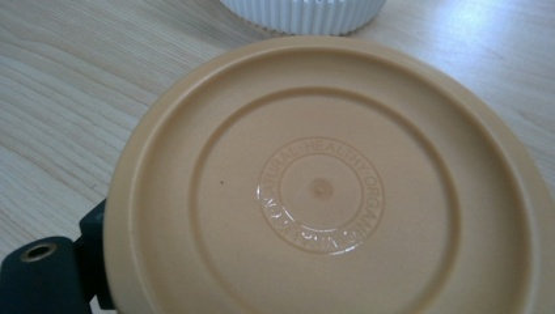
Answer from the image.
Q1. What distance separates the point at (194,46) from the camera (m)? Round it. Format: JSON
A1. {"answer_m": 0.21}

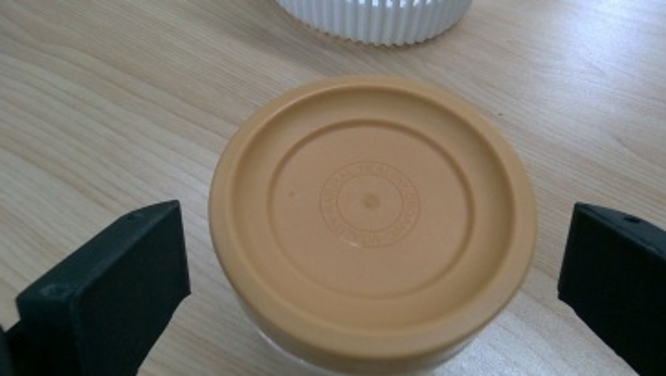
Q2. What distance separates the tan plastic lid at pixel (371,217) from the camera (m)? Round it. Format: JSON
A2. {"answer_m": 0.10}

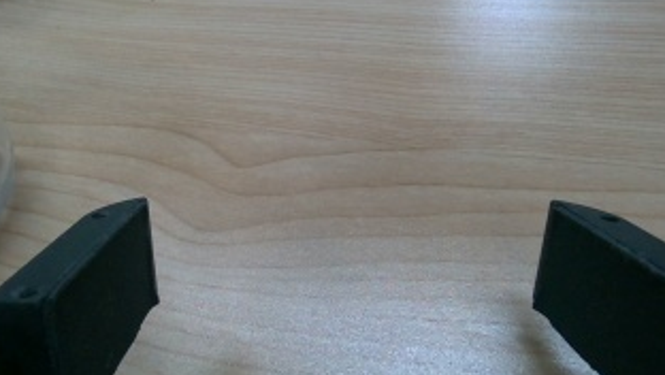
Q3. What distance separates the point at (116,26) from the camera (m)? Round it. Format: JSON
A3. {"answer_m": 0.21}

